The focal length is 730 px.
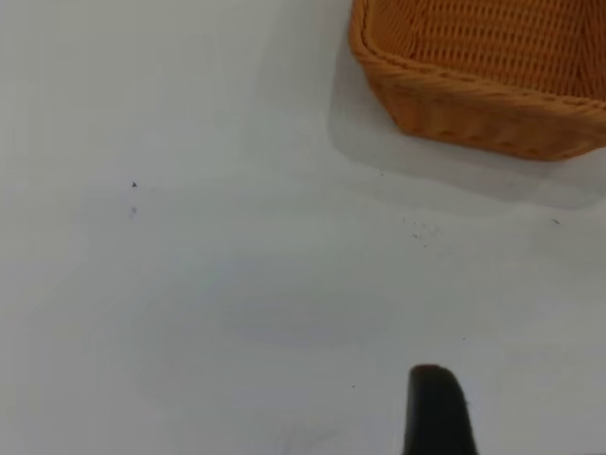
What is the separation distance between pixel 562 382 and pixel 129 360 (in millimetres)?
259

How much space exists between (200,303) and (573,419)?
0.23 meters

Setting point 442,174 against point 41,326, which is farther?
point 442,174

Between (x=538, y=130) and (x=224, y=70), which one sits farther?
(x=224, y=70)

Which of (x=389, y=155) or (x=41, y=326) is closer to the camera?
(x=41, y=326)

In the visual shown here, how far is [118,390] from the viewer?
0.43 meters

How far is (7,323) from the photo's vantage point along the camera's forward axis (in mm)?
454

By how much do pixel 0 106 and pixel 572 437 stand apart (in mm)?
441

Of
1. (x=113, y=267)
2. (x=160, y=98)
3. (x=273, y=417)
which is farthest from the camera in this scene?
(x=160, y=98)

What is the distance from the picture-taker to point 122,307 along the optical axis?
45.8 cm

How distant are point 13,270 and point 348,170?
0.750ft

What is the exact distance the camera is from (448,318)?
1.480 ft

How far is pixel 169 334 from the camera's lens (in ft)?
1.47

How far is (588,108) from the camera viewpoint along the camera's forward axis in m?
0.43

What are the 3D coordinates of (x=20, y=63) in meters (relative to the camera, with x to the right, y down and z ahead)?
(-0.209, -0.121, 0.555)

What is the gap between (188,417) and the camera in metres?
0.42

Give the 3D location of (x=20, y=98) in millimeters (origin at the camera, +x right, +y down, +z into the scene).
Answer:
(-203, -93, 539)

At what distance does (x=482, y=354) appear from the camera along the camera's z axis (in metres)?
0.44

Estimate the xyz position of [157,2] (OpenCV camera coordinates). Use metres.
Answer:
(-0.114, -0.176, 0.585)

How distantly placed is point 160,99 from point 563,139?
0.28 m

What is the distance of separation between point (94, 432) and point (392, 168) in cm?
25.7

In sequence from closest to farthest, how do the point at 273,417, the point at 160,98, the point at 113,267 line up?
1. the point at 273,417
2. the point at 113,267
3. the point at 160,98

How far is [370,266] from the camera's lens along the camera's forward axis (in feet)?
1.54
